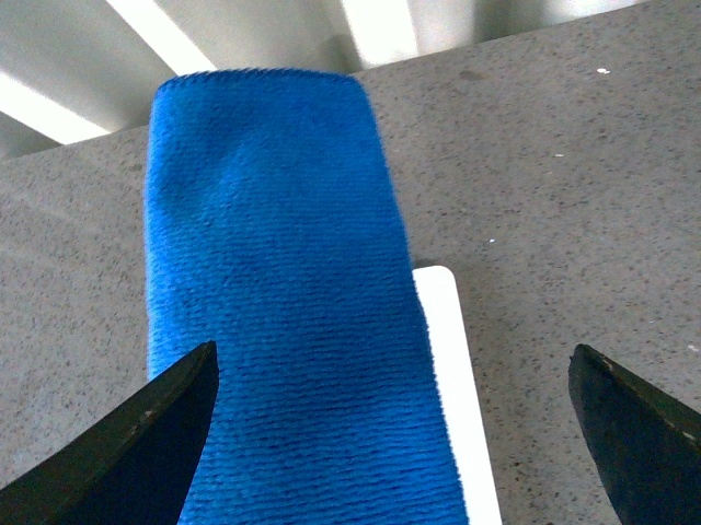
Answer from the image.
Along the approach axis only, how far from the fingertips to the towel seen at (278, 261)? Report lengths in mm. Approximately 45 millimetres
Move the end effector until it points at the towel — how far in each direction, sideways and vertical? Report lengths in mm. Left 32 millimetres and up 1 millimetre
